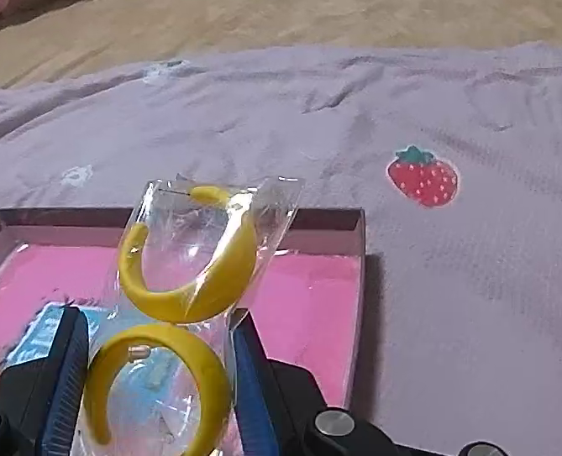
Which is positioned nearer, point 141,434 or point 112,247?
point 141,434

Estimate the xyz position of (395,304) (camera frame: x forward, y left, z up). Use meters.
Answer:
(0.305, -0.070, -0.046)

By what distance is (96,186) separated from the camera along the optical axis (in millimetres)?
444

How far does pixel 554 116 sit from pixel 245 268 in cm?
42.0

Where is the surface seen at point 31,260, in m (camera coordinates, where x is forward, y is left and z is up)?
(0.390, 0.204, -0.029)

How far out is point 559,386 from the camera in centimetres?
24.0

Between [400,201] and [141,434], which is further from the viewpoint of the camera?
[400,201]

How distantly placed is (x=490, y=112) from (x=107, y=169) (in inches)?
14.35

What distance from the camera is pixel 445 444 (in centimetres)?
23.3

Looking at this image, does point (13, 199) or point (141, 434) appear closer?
point (141, 434)

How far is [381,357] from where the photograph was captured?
0.279 m

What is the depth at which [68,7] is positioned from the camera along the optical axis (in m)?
1.132

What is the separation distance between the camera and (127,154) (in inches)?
18.82

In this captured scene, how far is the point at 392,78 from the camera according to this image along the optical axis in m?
0.520

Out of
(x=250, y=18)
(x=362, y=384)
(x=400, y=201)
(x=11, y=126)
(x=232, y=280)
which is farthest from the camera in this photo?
(x=250, y=18)

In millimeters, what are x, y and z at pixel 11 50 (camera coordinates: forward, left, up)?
(951, 566, 384)

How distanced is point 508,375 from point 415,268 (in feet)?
0.316

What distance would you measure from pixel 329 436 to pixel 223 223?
0.218ft

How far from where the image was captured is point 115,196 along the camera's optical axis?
430mm

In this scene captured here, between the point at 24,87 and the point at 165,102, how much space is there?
0.964 feet

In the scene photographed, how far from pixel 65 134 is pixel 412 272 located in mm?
405

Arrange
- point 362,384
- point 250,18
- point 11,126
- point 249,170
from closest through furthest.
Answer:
1. point 362,384
2. point 249,170
3. point 11,126
4. point 250,18

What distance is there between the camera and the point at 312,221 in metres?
0.342
